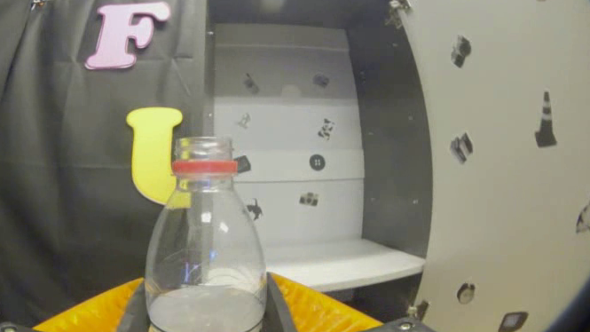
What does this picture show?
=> A clear, empty-looking bottle with a red ring on its neck is held between orange gripper fingers, in front of an open cabinet and a dark curtain with colourful letters on it.
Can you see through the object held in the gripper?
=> Yes, it is transparent.
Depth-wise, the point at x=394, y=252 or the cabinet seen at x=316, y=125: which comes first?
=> the point at x=394, y=252
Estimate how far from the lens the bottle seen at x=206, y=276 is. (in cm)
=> around 10.0 centimeters
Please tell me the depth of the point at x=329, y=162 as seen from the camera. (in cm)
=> around 63.7 centimeters
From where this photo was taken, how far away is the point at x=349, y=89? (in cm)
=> around 67.7 centimeters
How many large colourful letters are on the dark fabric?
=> There are two large letters.
